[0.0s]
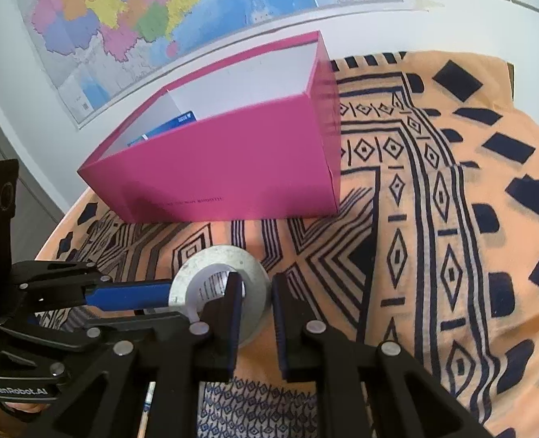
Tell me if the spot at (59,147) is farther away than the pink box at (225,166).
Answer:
Yes
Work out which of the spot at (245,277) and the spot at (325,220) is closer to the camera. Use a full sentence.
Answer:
Checking the spot at (245,277) against the spot at (325,220), the one with less depth is the spot at (245,277).
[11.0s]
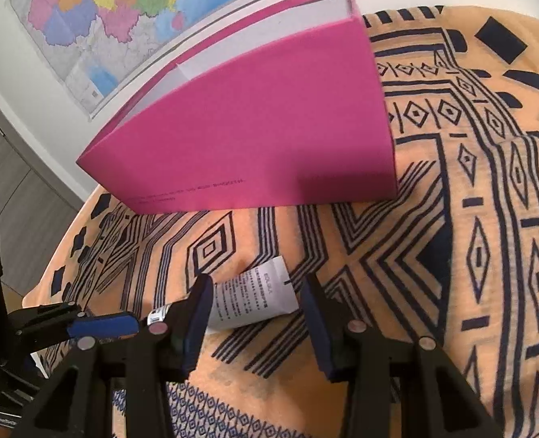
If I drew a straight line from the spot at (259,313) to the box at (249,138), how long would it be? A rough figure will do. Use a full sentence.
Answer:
The spot at (259,313) and the box at (249,138) sit about 92 millimeters from each other.
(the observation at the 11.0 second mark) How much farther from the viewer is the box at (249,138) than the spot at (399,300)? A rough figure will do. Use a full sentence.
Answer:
Relative to the spot at (399,300), the box at (249,138) is further back by 26 millimeters.
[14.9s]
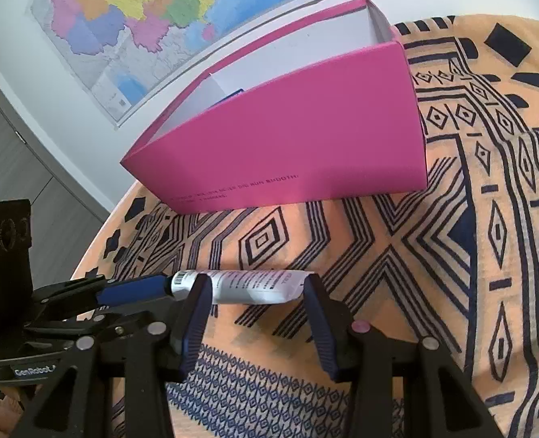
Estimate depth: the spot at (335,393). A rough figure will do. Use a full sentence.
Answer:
The estimated depth of the spot at (335,393) from the camera is 100 millimeters.
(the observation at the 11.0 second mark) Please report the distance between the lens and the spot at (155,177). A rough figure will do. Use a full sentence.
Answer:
The spot at (155,177) has a depth from the camera of 186 millimeters.
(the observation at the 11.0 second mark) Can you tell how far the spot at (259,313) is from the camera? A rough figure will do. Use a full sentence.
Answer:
The image puts the spot at (259,313) at a depth of 122 millimeters.
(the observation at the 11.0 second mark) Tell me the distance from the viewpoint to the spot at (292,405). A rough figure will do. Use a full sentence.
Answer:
The z-distance from the camera to the spot at (292,405) is 91 millimeters.
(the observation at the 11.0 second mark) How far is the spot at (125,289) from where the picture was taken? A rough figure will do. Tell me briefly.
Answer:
The depth of the spot at (125,289) is 201 millimeters.
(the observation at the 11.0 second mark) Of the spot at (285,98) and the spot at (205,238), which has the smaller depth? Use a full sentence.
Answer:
In the comparison between the spot at (285,98) and the spot at (205,238), the closer to the camera is the spot at (285,98).
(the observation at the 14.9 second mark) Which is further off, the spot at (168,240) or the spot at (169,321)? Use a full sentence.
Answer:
Comparing how far the spot at (168,240) and the spot at (169,321) are from the camera, the farther is the spot at (168,240).
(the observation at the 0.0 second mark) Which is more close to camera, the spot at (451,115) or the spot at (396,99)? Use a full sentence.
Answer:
The spot at (451,115) and the spot at (396,99) differ in depth, and the closer of them is the spot at (451,115).
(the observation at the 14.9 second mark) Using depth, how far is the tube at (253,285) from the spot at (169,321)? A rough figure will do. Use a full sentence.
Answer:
As the crow flies, the tube at (253,285) to the spot at (169,321) is 60 millimeters.
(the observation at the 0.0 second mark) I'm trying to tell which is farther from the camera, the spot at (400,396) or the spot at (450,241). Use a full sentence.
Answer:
Of the spot at (400,396) and the spot at (450,241), the one sitting further away is the spot at (450,241).
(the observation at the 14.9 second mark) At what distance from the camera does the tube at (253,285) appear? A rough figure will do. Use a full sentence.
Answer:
From where the picture was taken, the tube at (253,285) is about 134 millimeters away.
